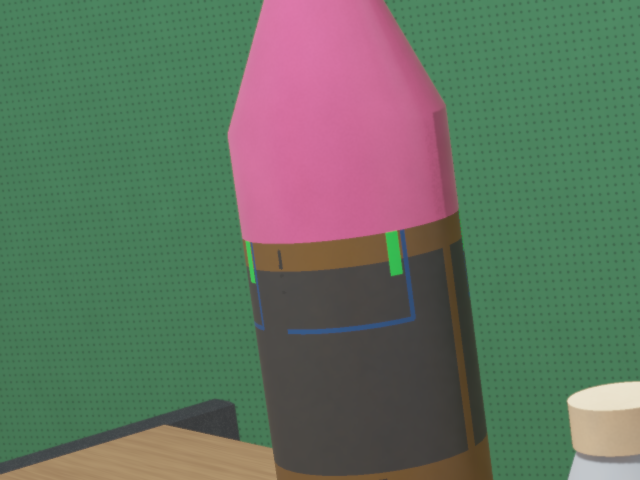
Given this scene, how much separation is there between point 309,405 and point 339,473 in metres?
0.025

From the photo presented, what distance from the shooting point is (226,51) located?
3.208 m

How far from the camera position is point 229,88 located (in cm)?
322.0

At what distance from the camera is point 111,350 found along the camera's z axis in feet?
11.287

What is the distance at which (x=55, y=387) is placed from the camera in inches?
138.40

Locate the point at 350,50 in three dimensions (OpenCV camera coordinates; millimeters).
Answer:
(10, -62, 610)

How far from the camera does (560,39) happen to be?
9.621 feet

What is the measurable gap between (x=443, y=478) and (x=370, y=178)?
0.346ft

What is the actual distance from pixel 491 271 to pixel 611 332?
0.223 m

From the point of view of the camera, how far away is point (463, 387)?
63.1cm

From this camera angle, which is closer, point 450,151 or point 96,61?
point 450,151

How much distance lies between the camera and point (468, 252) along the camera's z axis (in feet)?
10.090

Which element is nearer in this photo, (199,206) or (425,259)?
(425,259)

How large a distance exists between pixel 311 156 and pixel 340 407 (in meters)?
0.085

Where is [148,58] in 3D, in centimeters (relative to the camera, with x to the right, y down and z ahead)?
(-30.4, -32.2, 328.2)

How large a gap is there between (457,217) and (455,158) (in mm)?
2428

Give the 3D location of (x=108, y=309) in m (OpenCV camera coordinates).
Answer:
(-0.391, 0.129, 3.425)

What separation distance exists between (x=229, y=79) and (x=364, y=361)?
2628 millimetres

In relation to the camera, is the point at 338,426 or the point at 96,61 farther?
the point at 96,61

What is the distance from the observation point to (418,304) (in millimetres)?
616

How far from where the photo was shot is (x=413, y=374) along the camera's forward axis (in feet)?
2.024
